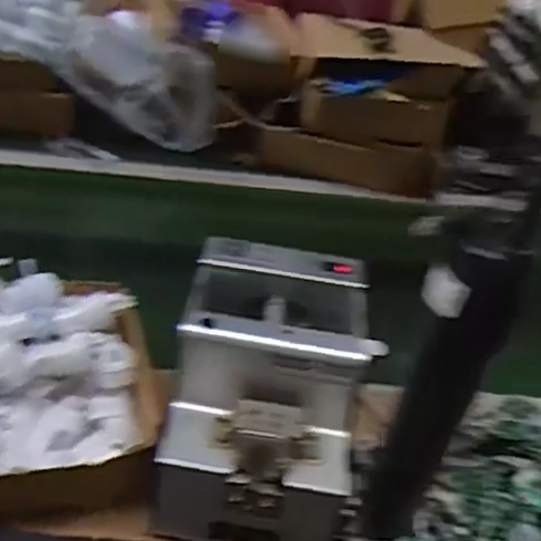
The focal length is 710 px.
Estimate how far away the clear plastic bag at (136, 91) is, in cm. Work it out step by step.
Edge pixels: (59, 54), (215, 114)
Physical size ≈ 23.5 cm
Size in pixels = sqrt((215 - 59)^2 + (114 - 54)^2) = 167 px
Distance = focal length * physical size / size in pixels = 710 * 23.5 / 167 = 99.9 cm
